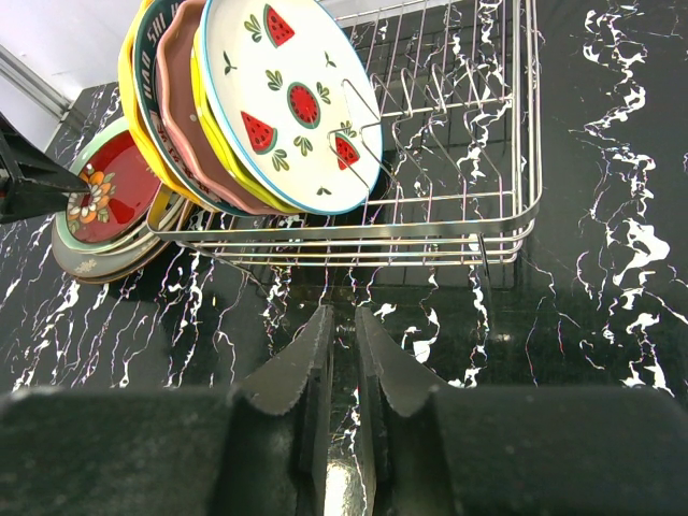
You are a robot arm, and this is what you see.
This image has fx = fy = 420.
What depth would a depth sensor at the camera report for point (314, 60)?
Roughly 387 millimeters from the viewpoint.

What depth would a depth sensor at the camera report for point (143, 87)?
Roughly 308 millimeters from the viewpoint.

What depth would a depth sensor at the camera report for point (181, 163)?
Roughly 328 millimeters from the viewpoint.

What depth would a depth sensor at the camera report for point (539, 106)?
Roughly 406 millimeters from the viewpoint.

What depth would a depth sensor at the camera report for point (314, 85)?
Roughly 382 millimeters from the viewpoint.

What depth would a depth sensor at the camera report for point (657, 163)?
Roughly 341 millimeters from the viewpoint.

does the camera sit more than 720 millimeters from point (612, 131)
no

